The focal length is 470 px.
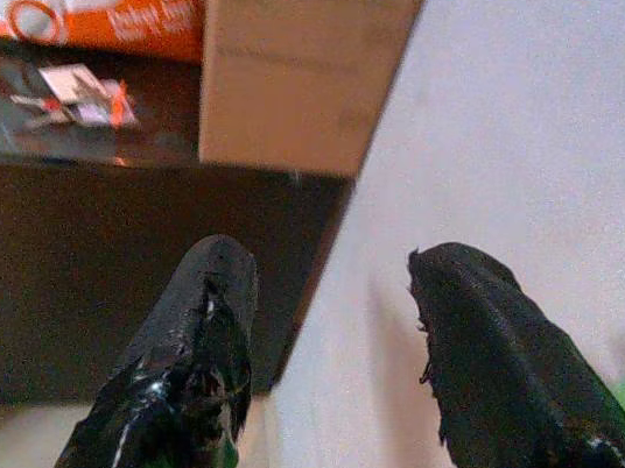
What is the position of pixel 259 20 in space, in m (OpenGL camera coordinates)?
(-0.043, 0.174, -0.376)

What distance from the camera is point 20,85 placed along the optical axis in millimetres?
504

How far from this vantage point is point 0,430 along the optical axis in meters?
0.839

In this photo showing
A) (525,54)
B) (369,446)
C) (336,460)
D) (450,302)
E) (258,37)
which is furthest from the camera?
(336,460)

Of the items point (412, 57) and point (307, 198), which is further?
point (307, 198)

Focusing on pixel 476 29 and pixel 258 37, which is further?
pixel 258 37

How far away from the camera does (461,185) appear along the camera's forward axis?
0.328 metres

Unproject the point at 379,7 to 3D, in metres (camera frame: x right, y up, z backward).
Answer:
(0.055, 0.187, -0.383)

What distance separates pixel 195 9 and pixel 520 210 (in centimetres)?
46.8

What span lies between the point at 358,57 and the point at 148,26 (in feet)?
0.970

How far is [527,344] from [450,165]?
0.955 feet

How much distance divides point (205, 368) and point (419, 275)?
0.055 metres

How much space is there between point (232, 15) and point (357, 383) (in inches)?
14.79

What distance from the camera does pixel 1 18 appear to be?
1.759ft

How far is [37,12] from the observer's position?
53.1 cm

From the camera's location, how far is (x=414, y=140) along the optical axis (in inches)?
15.58

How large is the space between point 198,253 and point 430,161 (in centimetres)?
31.2

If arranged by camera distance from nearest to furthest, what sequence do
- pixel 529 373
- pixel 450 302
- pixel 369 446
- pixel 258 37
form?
pixel 529 373 → pixel 450 302 → pixel 258 37 → pixel 369 446

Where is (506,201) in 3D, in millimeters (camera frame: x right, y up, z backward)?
(115, 19, -282)

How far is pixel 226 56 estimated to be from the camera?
395mm

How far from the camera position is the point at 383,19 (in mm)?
391

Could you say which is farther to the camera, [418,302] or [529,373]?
[418,302]

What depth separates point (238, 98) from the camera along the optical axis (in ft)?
1.392
